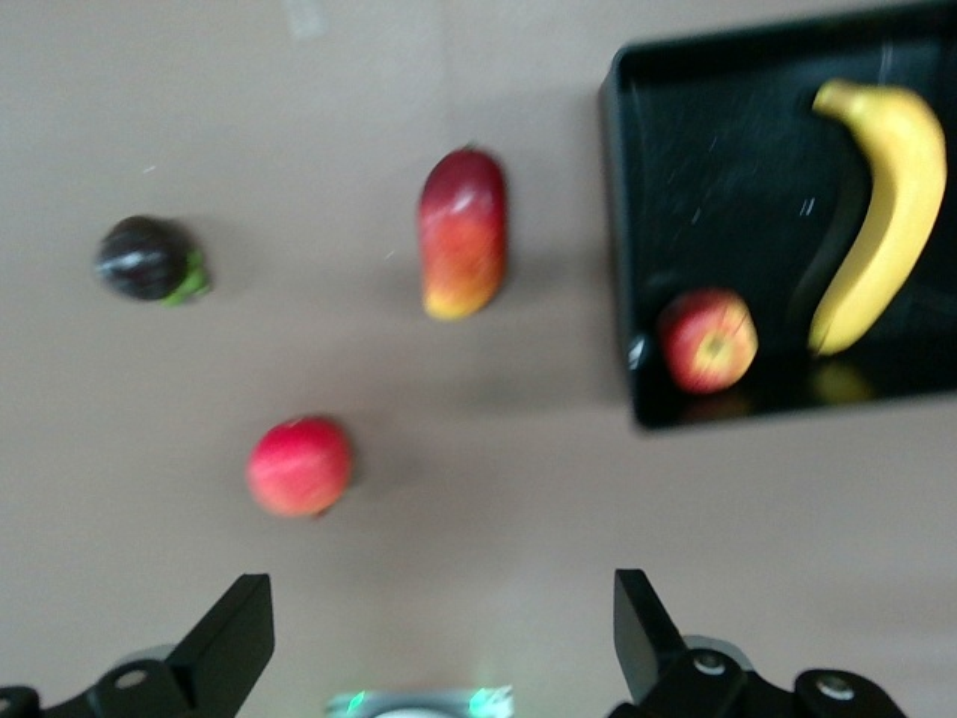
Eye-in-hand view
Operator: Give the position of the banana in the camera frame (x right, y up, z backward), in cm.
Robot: (27.7, 16.0, -38.6)
